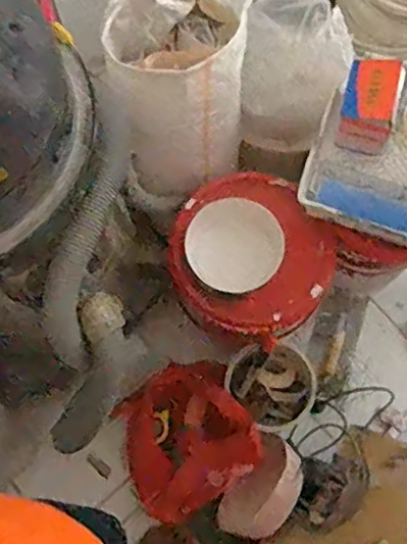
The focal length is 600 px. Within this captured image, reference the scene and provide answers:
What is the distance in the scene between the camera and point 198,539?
4.050 feet

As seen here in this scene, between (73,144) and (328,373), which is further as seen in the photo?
(328,373)

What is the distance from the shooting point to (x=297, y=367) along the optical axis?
4.212 feet

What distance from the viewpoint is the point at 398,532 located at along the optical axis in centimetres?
110.7

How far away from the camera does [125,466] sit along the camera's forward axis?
1.31 meters

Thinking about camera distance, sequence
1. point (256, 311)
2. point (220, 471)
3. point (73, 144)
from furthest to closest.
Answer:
point (220, 471)
point (256, 311)
point (73, 144)

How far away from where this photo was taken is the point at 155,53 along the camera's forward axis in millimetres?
1030

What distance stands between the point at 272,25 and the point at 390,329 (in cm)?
73.3

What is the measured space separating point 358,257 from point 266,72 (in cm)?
39.7

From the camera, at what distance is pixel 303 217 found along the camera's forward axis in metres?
1.10

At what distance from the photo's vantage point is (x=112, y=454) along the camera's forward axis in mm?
1320

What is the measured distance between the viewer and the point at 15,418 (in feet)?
3.50

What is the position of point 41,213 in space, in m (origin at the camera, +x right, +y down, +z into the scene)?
(-0.205, -0.074, 0.777)

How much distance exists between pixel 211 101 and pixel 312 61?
0.22 metres

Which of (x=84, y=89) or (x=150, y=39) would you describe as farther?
(x=150, y=39)

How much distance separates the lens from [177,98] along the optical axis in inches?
38.88

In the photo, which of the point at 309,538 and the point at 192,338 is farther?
the point at 192,338

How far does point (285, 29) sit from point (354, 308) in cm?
65.2

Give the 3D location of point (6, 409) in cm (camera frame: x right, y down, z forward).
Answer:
(-33.3, 23.3, 105.8)

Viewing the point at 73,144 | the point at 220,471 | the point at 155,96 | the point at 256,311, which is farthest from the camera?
the point at 220,471

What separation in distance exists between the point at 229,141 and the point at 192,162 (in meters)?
0.12

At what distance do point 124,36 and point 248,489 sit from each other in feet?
2.90

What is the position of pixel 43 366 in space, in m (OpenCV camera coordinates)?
(-0.278, 0.165, 1.080)
